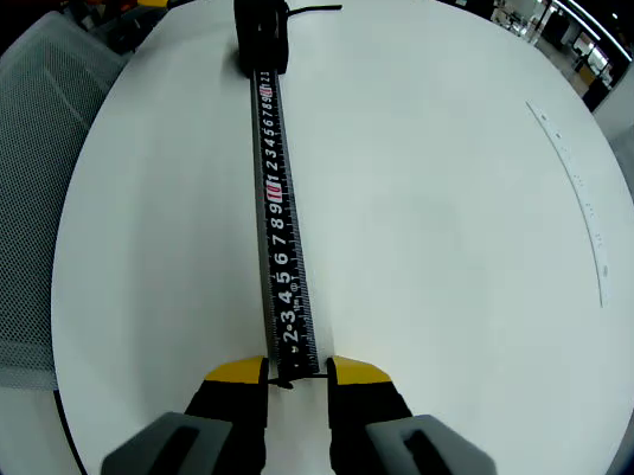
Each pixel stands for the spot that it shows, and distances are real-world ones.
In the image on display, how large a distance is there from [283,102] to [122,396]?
25.4 centimetres

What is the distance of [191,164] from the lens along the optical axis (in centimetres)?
16.0

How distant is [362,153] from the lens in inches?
6.67

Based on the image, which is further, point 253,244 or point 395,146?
point 395,146

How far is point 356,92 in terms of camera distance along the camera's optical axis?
7.56 inches

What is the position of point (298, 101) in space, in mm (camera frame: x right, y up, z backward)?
(-14, 112, -184)

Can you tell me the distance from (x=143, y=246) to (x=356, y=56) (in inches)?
10.52

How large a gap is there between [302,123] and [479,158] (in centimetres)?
15.5

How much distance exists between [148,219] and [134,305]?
59 millimetres

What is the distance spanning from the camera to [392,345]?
13.0 centimetres

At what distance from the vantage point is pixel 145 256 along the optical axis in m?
0.136

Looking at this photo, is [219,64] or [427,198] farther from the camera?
[219,64]

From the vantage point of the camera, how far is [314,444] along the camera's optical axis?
0.354 feet

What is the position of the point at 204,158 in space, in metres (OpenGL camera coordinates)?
(-0.081, 0.058, -0.162)

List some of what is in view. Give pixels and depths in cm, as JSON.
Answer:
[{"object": "blade", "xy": [275, 233], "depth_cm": 14.0}]

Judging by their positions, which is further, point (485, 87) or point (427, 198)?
point (485, 87)

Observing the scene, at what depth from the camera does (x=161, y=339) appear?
0.397 ft

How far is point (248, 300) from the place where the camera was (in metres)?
0.133
